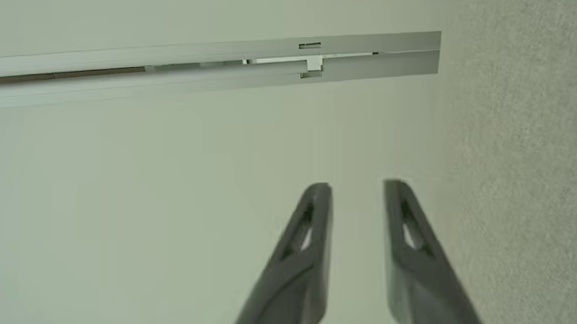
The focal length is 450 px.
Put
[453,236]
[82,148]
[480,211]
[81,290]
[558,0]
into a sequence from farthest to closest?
[81,290] → [82,148] → [453,236] → [480,211] → [558,0]

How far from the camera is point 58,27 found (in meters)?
0.72

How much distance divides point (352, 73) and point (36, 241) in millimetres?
715

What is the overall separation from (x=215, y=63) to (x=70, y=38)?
0.718 ft

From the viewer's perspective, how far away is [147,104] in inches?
30.93

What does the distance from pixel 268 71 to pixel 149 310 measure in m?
0.65

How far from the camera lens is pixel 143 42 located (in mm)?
723

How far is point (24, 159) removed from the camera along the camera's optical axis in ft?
2.79

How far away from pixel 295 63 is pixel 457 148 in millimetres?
440

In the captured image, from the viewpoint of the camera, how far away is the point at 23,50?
2.424 feet

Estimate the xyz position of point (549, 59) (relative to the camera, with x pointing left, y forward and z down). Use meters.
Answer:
(-0.125, 0.202, -0.049)

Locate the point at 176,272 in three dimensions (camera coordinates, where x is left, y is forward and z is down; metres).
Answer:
(0.237, 1.002, 0.240)

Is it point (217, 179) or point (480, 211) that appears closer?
point (480, 211)

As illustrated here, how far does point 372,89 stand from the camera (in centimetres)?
75.5

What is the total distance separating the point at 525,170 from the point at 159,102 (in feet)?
2.16

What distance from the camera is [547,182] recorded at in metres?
0.21

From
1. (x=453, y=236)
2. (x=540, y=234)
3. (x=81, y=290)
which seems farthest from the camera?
(x=81, y=290)

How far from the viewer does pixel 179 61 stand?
0.74 m

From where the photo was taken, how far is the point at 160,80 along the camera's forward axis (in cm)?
76.0

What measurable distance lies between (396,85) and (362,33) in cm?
11.3

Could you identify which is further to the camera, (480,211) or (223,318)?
(223,318)

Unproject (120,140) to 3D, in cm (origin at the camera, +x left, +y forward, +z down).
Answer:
(29.1, 82.5, -3.8)
